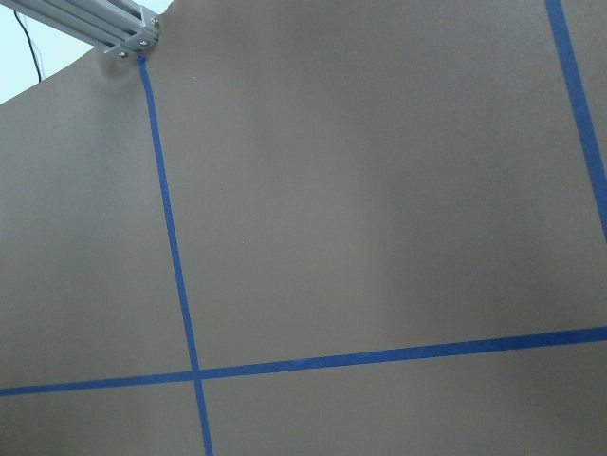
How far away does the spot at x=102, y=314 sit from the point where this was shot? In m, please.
Approx. 0.528 m
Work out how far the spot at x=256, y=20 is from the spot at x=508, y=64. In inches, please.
Approx. 9.6 in
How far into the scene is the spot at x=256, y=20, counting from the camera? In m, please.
Approx. 0.441 m
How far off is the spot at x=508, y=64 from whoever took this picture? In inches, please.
Approx. 13.5 in
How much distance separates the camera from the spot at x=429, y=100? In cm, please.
Approx. 36.8 cm
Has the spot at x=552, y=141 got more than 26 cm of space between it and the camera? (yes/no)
Yes
